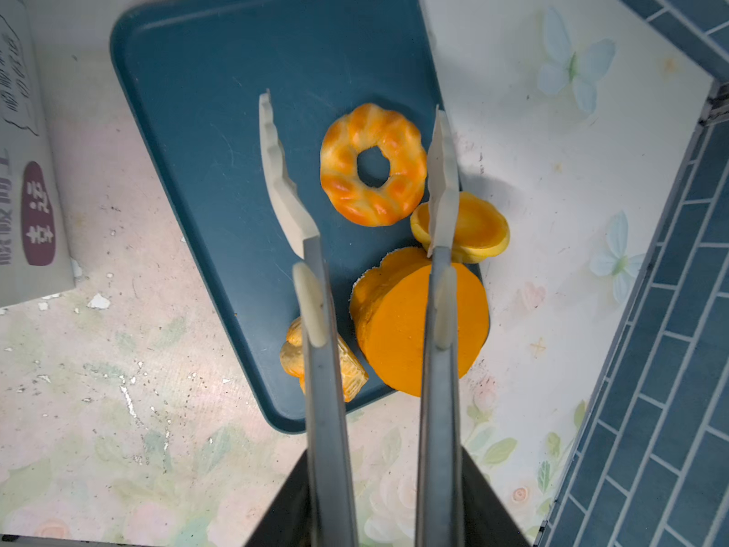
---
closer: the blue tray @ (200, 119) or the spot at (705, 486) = blue tray @ (200, 119)
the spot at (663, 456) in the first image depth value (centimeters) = 38.4
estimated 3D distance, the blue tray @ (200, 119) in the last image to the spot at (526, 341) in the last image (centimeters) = 42.6
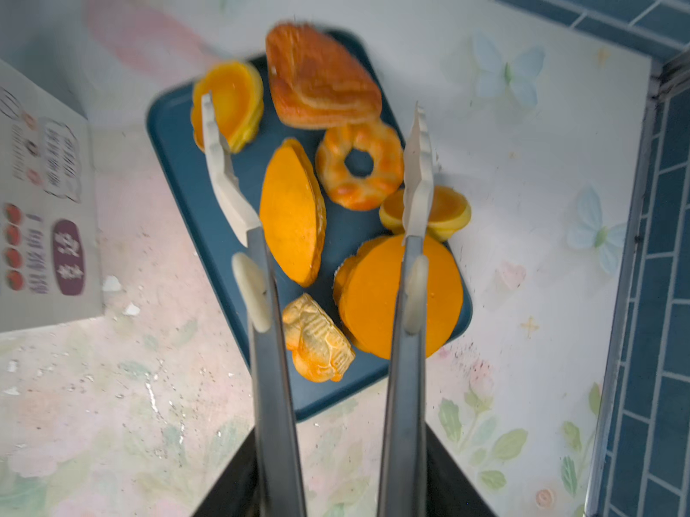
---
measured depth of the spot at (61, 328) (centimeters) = 30.8
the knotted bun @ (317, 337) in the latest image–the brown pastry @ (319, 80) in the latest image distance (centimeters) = 23.9
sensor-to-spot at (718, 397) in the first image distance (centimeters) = 35.2
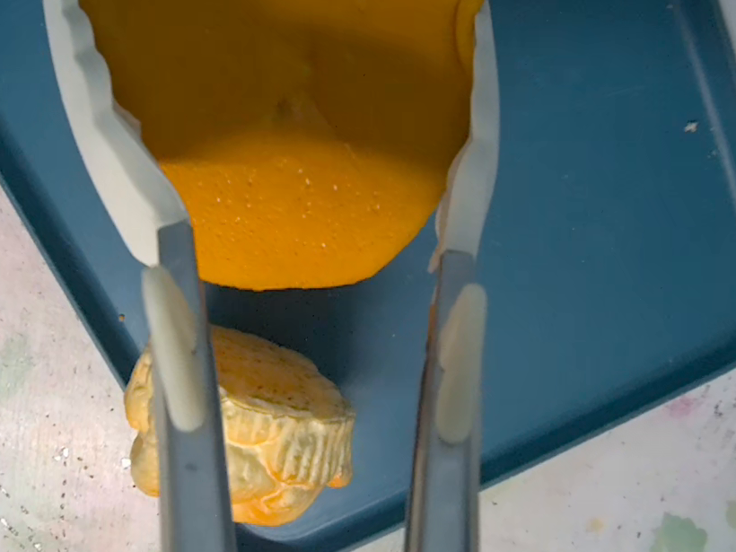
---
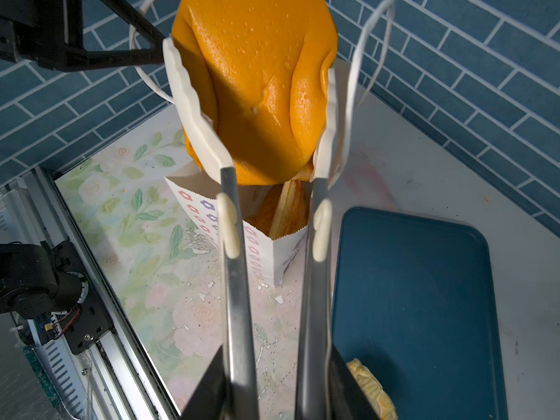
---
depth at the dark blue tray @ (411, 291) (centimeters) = 42.8
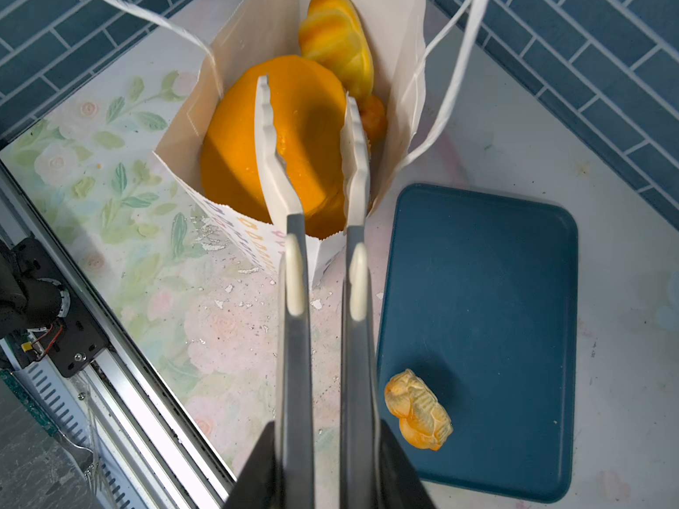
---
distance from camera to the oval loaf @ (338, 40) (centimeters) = 24.7
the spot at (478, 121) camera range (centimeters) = 50.9
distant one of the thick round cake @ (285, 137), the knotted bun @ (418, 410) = knotted bun
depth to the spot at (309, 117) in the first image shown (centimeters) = 30.4
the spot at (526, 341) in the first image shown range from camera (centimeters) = 38.8
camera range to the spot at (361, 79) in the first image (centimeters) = 30.9
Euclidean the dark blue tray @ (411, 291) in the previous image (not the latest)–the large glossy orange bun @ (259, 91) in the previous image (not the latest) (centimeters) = 42.7
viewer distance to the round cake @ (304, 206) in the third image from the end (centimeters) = 15.8
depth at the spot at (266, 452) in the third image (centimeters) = 18.9
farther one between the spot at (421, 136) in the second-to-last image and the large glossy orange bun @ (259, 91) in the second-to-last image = spot at (421, 136) in the second-to-last image
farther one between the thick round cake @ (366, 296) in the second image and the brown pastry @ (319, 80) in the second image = brown pastry
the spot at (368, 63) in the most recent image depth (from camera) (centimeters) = 25.5
